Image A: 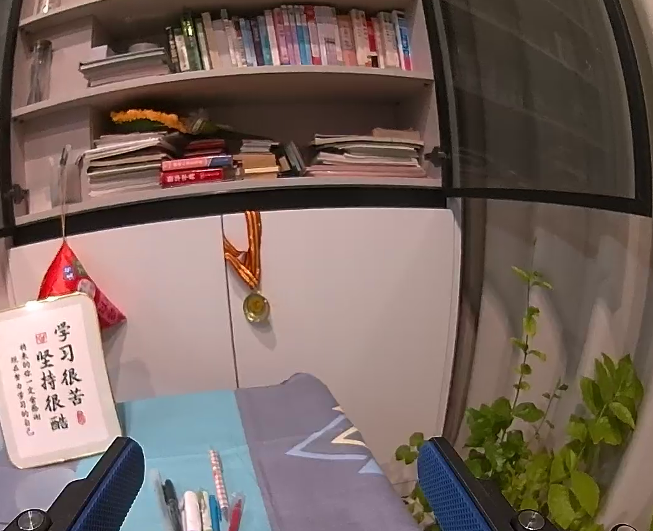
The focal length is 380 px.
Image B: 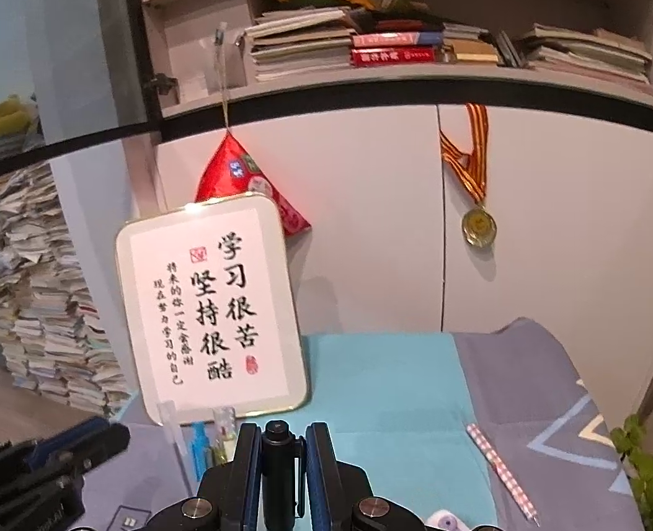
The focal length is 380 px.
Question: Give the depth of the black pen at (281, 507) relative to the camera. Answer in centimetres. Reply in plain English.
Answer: The distance from the camera to the black pen at (281, 507) comes out to 10.8 cm.

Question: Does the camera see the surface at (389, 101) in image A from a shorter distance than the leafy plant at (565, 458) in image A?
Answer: No.

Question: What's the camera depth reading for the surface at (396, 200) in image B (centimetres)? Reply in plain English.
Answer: The image puts the surface at (396, 200) in image B at a depth of 62.7 cm.

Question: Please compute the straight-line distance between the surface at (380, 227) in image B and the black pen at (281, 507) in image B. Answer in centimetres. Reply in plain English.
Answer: The distance of the surface at (380, 227) in image B from the black pen at (281, 507) in image B is about 57.2 cm.

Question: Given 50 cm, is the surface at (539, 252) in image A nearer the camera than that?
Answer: No.

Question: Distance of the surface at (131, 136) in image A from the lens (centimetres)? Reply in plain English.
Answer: The distance from the camera to the surface at (131, 136) in image A comes out to 77.7 cm.

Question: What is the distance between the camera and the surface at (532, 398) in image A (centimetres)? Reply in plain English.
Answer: From the lens, the surface at (532, 398) in image A is about 71.0 cm away.

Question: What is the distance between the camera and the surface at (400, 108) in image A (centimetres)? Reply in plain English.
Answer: The camera is separated from the surface at (400, 108) in image A by 103.9 cm.

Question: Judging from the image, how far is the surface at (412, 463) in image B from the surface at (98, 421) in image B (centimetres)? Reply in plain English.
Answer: The distance from the surface at (412, 463) in image B to the surface at (98, 421) in image B is 27.4 cm.

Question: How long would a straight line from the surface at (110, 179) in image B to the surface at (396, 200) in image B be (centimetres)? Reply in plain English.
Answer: The segment joining the surface at (110, 179) in image B and the surface at (396, 200) in image B has a length of 52.9 cm.

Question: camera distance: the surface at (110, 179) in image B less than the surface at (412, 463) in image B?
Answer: No.

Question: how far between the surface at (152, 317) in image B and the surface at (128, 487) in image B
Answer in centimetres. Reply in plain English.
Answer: The Euclidean distance from the surface at (152, 317) in image B to the surface at (128, 487) in image B measures 18.9 cm.

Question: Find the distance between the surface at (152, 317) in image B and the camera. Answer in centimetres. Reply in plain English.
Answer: The surface at (152, 317) in image B has a depth from the camera of 39.0 cm.

